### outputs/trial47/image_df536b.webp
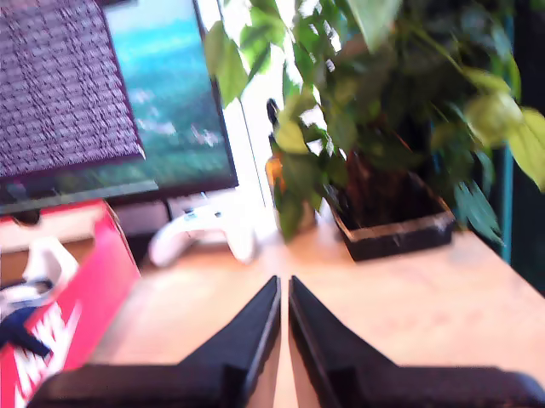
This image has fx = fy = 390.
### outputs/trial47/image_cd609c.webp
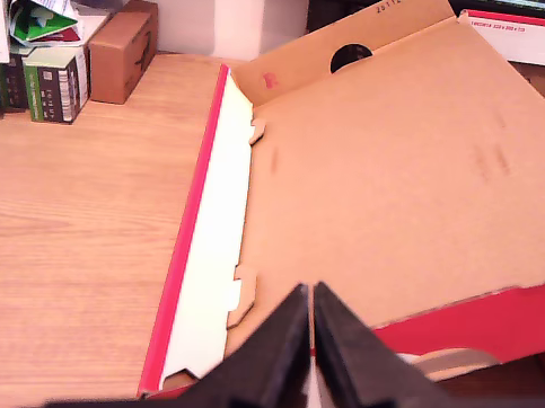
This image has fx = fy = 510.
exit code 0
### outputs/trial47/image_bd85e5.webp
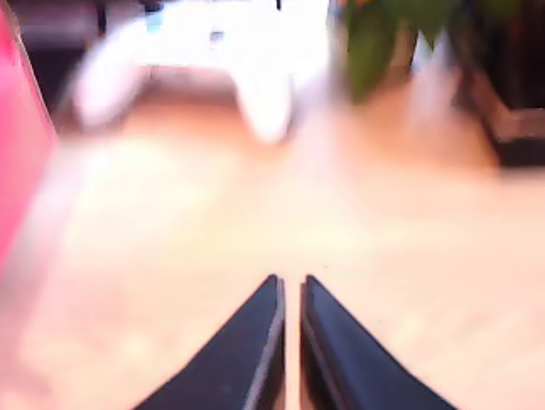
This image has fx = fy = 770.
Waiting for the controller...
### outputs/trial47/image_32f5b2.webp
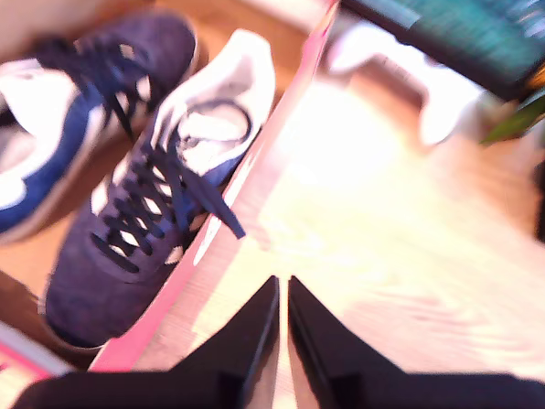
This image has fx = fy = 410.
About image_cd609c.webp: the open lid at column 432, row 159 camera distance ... 29.4 centimetres
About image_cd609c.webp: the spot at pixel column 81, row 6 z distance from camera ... 51.9 centimetres
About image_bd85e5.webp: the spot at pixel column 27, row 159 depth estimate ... 45.8 centimetres
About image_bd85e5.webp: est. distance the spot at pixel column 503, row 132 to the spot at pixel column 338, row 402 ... 37.1 centimetres
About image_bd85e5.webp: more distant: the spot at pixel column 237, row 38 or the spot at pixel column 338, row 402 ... the spot at pixel column 237, row 38
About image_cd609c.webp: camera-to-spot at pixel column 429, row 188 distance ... 27.9 centimetres
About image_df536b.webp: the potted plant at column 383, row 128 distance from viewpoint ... 41.8 centimetres
